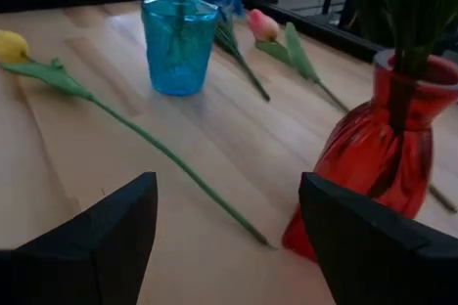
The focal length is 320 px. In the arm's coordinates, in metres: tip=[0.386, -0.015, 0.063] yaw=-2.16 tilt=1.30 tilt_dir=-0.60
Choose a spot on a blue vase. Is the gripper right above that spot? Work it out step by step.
Blue vase: pixel (178, 36)
Spot straight below the gripper: (217, 297)
Error right in the picture ≈ -0.031 m
Error up in the picture ≈ 0.194 m
Picture right, in the arm's axes = (cos(yaw), sin(yaw)) = (cos(-2.16), sin(-2.16)) = (-0.556, -0.831)
Picture up, in the arm's axes = (-sin(yaw), cos(yaw)) = (0.831, -0.556)
Move = error right × picture right + error up × picture up = -0.031 × (-0.556, -0.831) + 0.194 × (0.831, -0.556) = (0.178, -0.082) m
Target = tip + move = (0.386, -0.015) + (0.178, -0.082) = (0.564, -0.097) m
Length of the move = √(0.178² + (-0.082)²) = 0.196 m
Lined up (within 0.02 m)? 0.196 ≥ 0.02, so no
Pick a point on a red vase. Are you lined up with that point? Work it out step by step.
Red vase: pixel (394, 149)
Spot straight below the gripper: (217, 297)
Error right in the picture ≈ 0.074 m
Error up in the picture ≈ 0.030 m
Picture right, in the arm's axes = (cos(yaw), sin(yaw)) = (cos(-2.16), sin(-2.16)) = (-0.556, -0.831)
Picture up, in the arm's axes = (-sin(yaw), cos(yaw)) = (0.831, -0.556)
Move = error right × picture right + error up × picture up = 0.074 × (-0.556, -0.831) + 0.030 × (0.831, -0.556) = (-0.016, -0.078) m
Target = tip + move = (0.386, -0.015) + (-0.016, -0.078) = (0.370, -0.093) m
Length of the move = √((-0.016)² + (-0.078)²) = 0.080 m
Lined up (within 0.02 m)? 0.080 ≥ 0.02, so no
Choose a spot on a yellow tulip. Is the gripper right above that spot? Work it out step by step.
Yellow tulip: pixel (9, 46)
Spot straight below the gripper: (217, 297)
Error right in the picture ≈ -0.198 m
Error up in the picture ≈ 0.221 m
Picture right, in the arm's axes = (cos(yaw), sin(yaw)) = (cos(-2.16), sin(-2.16)) = (-0.556, -0.831)
Picture up, in the arm's axes = (-sin(yaw), cos(yaw)) = (0.831, -0.556)
Move = error right × picture right + error up × picture up = -0.198 × (-0.556, -0.831) + 0.221 × (0.831, -0.556) = (0.294, 0.042) m
Target = tip + move = (0.386, -0.015) + (0.294, 0.042) = (0.680, 0.027) m
Length of the move = √(0.294² + 0.042²) = 0.297 m
Lined up (within 0.02 m)? 0.297 ≥ 0.02, so no
